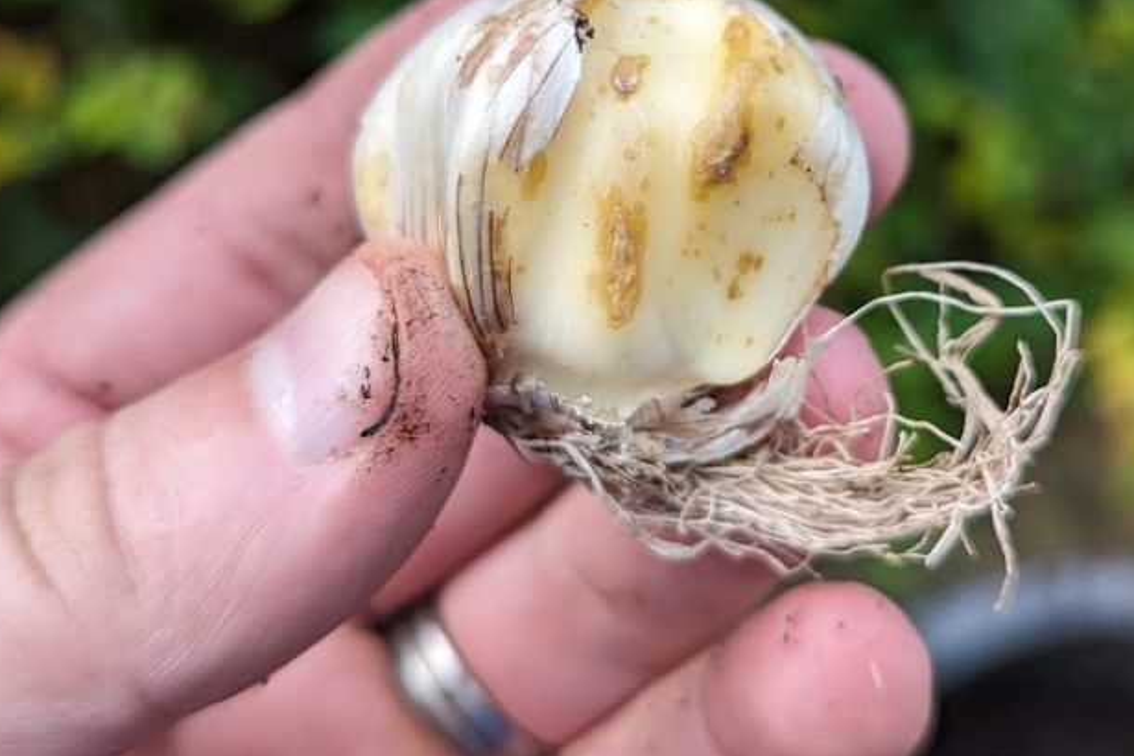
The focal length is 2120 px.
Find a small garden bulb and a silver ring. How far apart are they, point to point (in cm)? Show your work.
Small garden bulb: at (690, 266), depth: about 15.7 cm
Silver ring: at (458, 699), depth: about 19.0 cm
Offset across the image: about 4.5 cm
Depth offset = 19.0 - 15.7 = 3.3 cm
Total distance = sqrt(offset across the image^2 + depth offset^2) = sqrt(4.5^2 + 3.3^2) = 5.6 cm
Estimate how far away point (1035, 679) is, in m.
0.236
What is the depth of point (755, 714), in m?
0.164
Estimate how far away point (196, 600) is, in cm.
13.9
